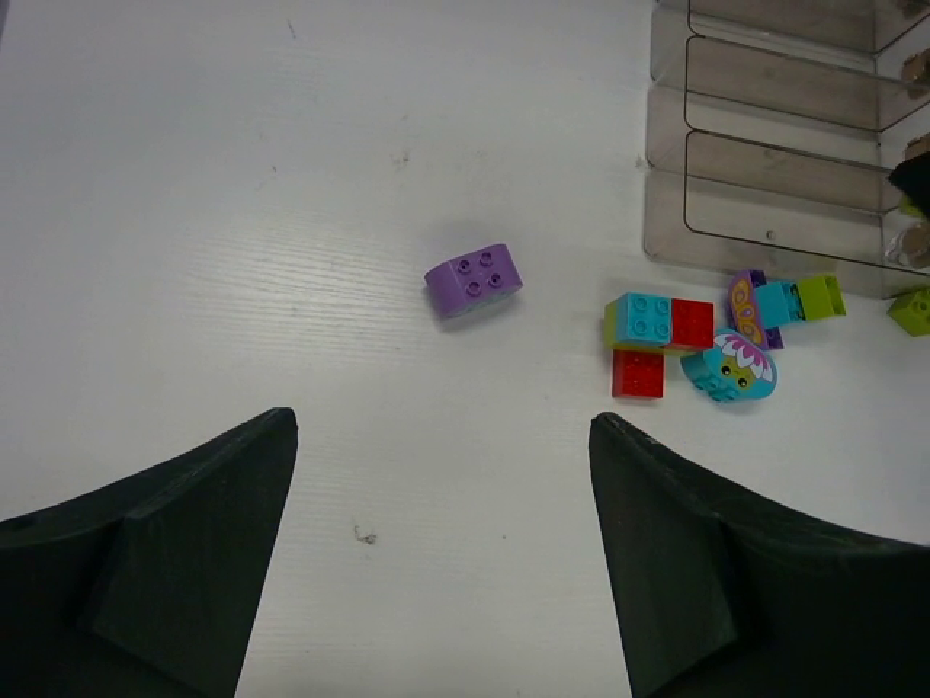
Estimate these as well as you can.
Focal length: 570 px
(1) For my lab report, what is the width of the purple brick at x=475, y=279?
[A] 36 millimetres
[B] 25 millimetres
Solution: [A]
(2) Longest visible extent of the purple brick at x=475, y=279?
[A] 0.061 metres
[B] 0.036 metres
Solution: [A]
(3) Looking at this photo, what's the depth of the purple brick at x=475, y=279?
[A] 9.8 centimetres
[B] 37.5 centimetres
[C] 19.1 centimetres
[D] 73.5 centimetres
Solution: [B]
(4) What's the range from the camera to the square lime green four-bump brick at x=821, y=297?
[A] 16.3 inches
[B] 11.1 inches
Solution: [A]
